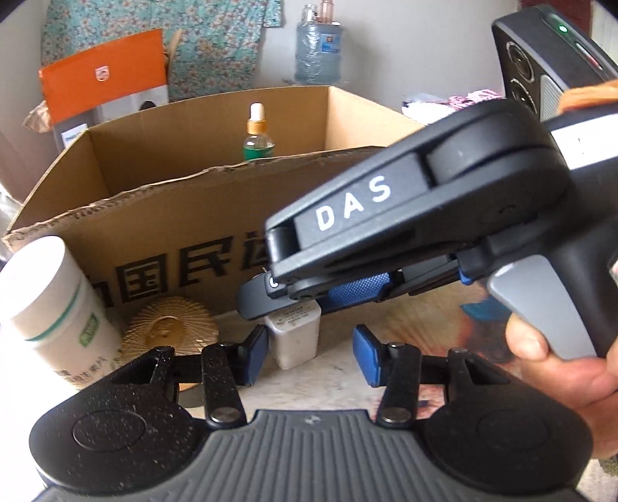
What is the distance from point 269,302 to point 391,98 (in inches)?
83.32

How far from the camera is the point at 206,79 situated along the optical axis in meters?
1.275

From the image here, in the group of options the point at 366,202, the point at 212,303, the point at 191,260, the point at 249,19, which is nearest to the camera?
the point at 366,202

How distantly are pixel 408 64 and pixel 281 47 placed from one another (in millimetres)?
935

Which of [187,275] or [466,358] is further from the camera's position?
[187,275]

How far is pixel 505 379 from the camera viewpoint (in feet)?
0.225

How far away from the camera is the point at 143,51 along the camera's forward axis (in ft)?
1.993

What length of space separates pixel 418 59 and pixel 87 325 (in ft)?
7.569

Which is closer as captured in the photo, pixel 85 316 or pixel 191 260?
pixel 85 316

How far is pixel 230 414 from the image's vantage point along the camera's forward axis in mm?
61

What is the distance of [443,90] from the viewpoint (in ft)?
6.040

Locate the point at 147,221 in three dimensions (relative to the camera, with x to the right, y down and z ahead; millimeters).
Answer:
(-82, -21, 127)

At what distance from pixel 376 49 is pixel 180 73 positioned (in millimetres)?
1233

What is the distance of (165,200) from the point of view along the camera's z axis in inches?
4.91

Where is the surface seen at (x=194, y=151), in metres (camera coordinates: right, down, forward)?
(-0.140, -0.135, 0.309)

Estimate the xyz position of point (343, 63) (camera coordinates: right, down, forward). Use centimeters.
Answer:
(20.8, -126.1, 148.5)

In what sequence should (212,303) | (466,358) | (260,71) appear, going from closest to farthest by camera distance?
(466,358) < (212,303) < (260,71)

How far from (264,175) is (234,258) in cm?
5.6

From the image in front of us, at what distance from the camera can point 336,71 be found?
1.342 m

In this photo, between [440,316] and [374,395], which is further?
[440,316]

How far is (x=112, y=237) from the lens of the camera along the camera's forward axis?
0.402 feet

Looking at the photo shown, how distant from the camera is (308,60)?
125.7 cm

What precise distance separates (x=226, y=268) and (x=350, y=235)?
0.124m
